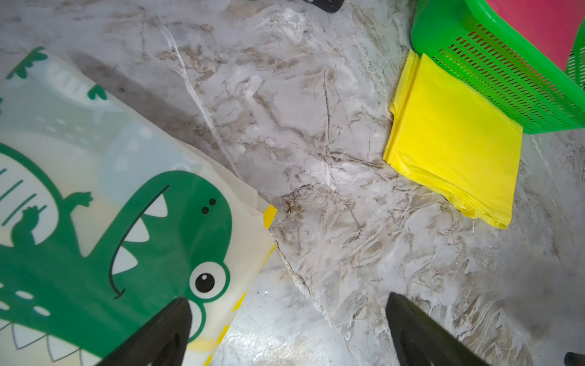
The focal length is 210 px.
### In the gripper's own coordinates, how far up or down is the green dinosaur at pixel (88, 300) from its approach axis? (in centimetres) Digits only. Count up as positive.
-3

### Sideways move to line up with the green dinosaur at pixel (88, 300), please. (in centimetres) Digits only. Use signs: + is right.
-13

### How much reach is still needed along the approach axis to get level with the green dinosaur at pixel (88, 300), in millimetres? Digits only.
23

